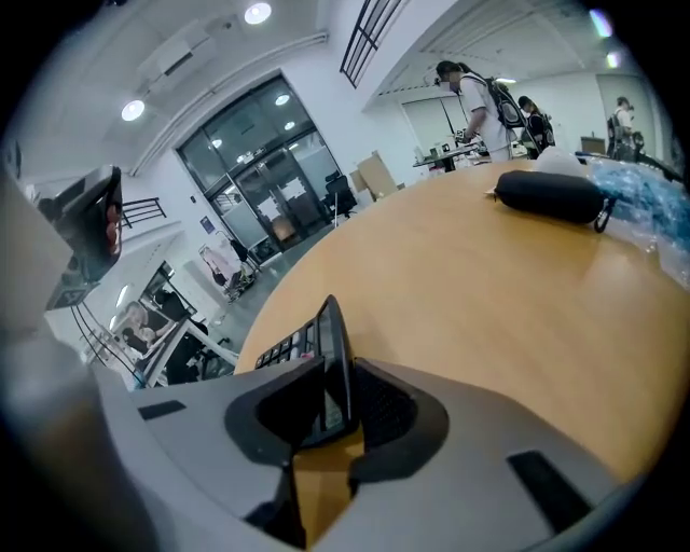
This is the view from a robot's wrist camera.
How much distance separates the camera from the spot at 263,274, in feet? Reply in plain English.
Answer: Depth: 11.4ft.
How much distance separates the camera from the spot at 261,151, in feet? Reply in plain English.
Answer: Depth: 9.7ft.
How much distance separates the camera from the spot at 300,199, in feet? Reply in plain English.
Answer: Depth: 11.9ft.
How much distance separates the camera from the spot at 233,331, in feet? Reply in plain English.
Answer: Depth: 6.6ft.
